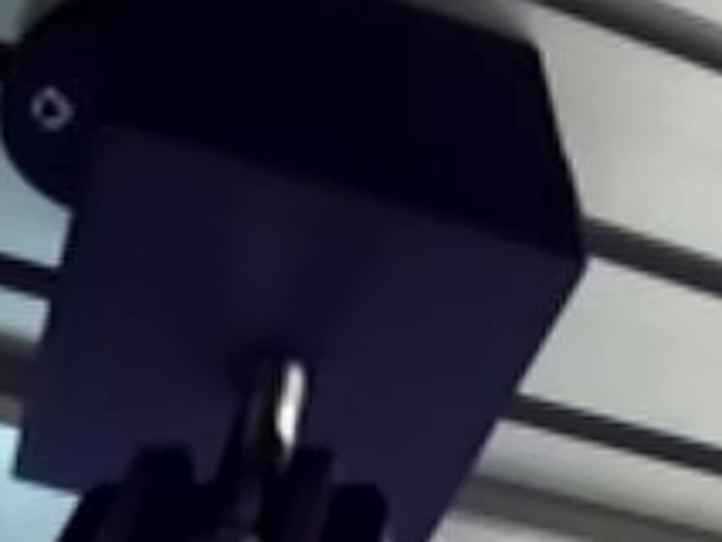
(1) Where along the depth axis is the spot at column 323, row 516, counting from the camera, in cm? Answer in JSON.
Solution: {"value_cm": 15.9}
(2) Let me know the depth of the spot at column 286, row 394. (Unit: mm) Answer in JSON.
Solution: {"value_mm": 196}
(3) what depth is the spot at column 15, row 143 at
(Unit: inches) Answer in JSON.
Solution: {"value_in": 9.7}
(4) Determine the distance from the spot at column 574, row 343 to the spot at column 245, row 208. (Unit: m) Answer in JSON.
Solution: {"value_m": 0.125}
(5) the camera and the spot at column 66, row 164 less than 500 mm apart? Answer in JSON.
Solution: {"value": true}
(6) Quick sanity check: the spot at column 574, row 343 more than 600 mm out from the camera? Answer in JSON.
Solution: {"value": false}
